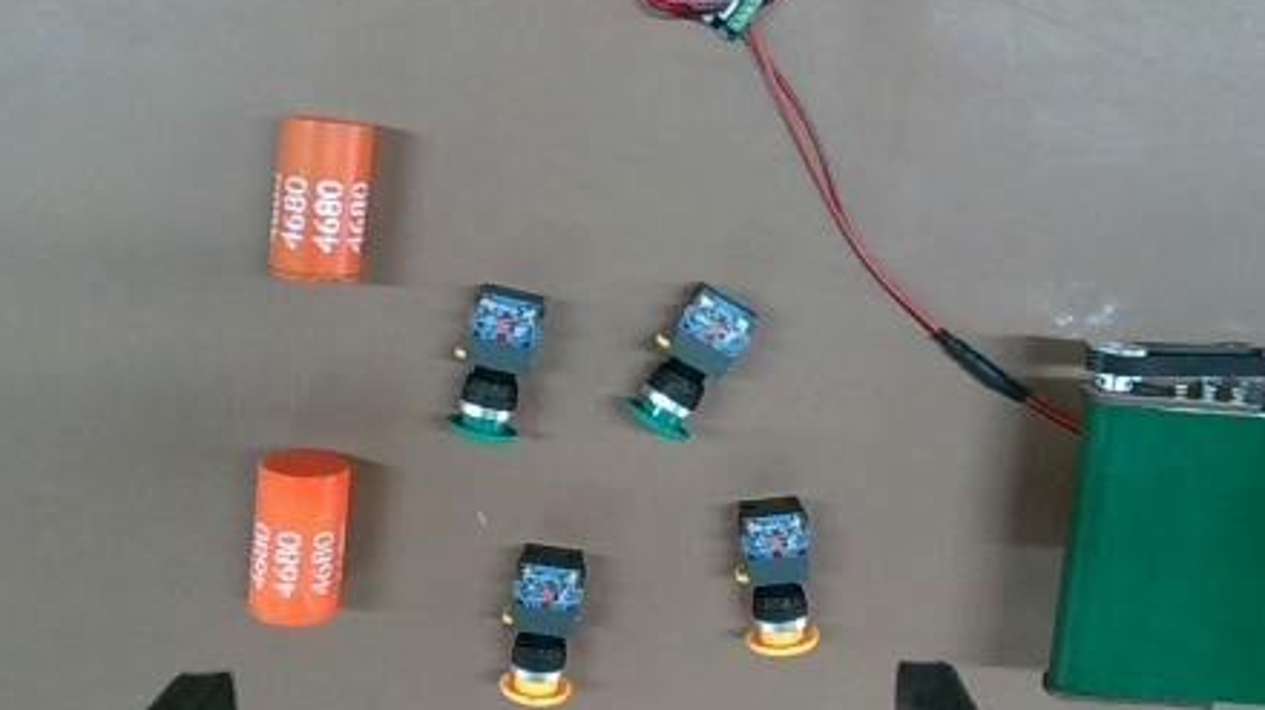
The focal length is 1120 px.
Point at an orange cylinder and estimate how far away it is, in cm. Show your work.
Location: (326, 156)
Edge pixels: (313, 281), (328, 118)
Size in pixels = √((328 − 313)² + (281 − 118)²) = 164 px
Actual size ≈ 8.0 cm
Distance from the camera = focal length × actual size / size in pixels = 1120 × 8.0 / 164 = 54.6 cm
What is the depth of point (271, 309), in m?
0.592
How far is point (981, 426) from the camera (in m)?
0.604
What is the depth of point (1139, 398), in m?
0.536
